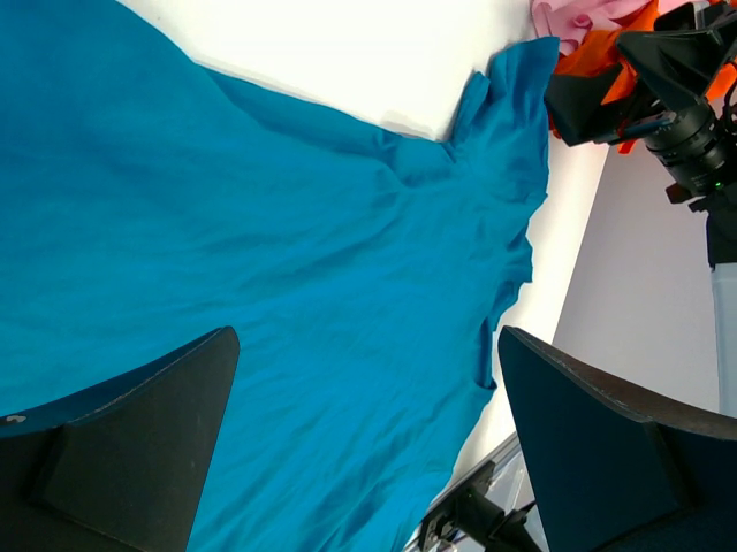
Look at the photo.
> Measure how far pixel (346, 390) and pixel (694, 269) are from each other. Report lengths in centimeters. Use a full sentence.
The 3D distance between pixel (346, 390) and pixel (694, 269) comes to 61.9 centimetres.
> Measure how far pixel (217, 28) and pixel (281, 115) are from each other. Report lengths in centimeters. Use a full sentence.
The 3D distance between pixel (217, 28) and pixel (281, 115) comes to 5.3 centimetres.
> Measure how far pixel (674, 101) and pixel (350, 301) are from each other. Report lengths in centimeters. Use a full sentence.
The 3D distance between pixel (674, 101) and pixel (350, 301) comes to 30.1 centimetres.
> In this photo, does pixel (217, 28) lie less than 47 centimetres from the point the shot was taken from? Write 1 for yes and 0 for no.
1
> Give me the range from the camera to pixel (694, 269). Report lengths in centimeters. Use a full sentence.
The estimated depth of pixel (694, 269) from the camera is 69.4 centimetres.
